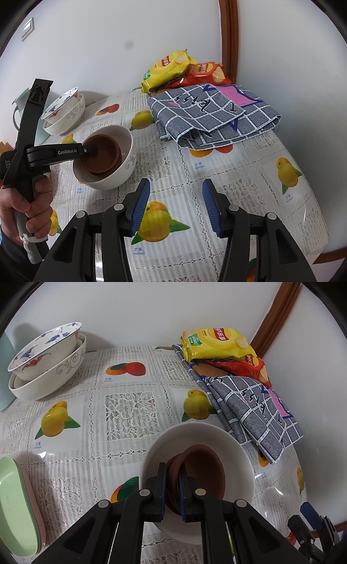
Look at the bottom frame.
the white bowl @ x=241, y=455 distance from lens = 13.7cm
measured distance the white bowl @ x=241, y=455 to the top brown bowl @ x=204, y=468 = 4.9cm
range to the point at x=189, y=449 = 11.6cm
